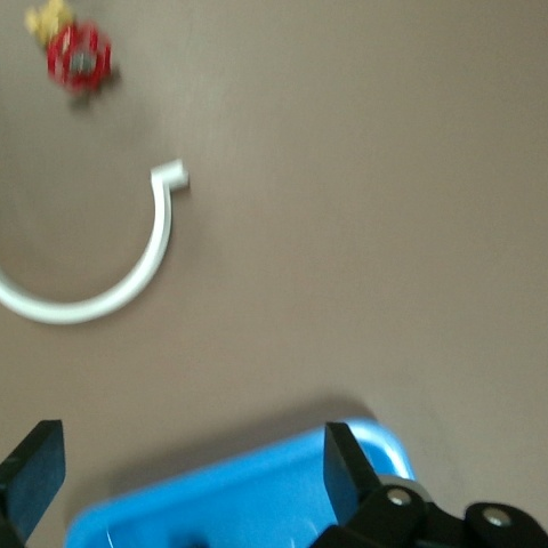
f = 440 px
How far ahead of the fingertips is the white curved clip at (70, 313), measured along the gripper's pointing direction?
Estimated 17.5 cm.

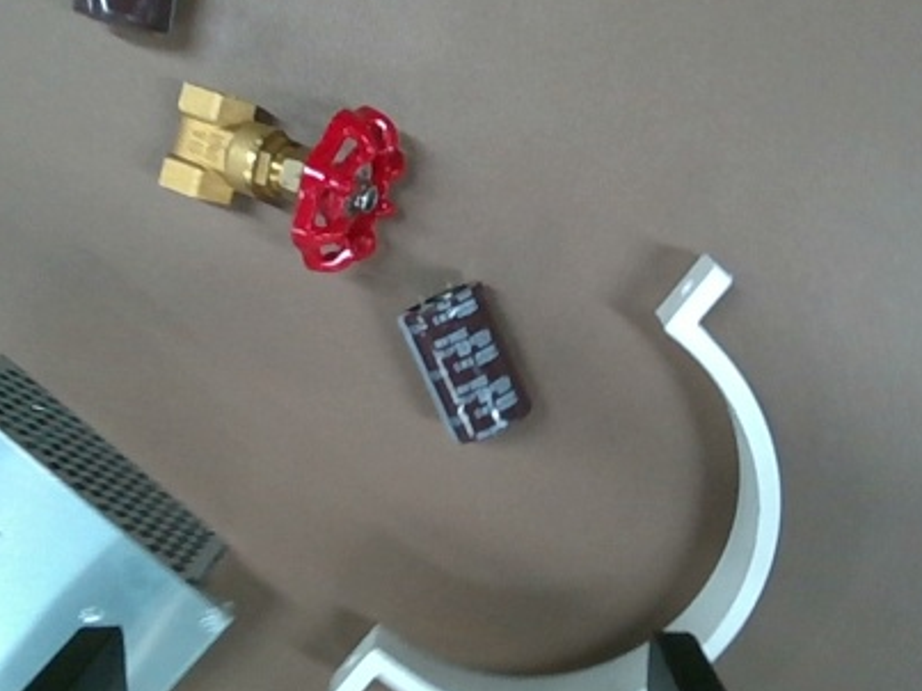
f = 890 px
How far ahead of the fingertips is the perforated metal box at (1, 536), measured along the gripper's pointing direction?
Estimated 12.7 cm.

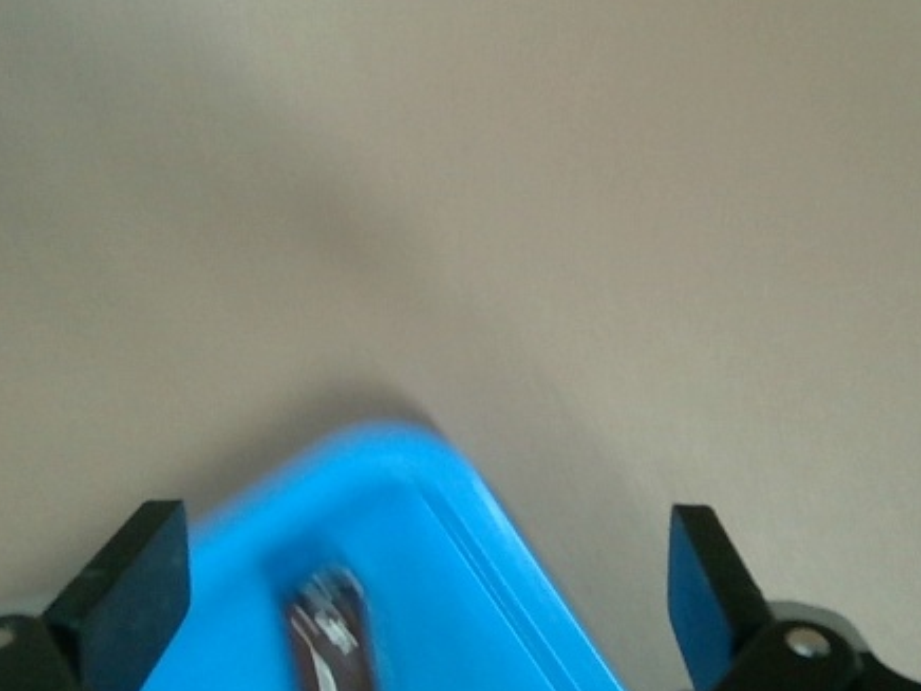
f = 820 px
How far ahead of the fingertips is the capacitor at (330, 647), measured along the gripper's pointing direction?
Estimated 10.3 cm.

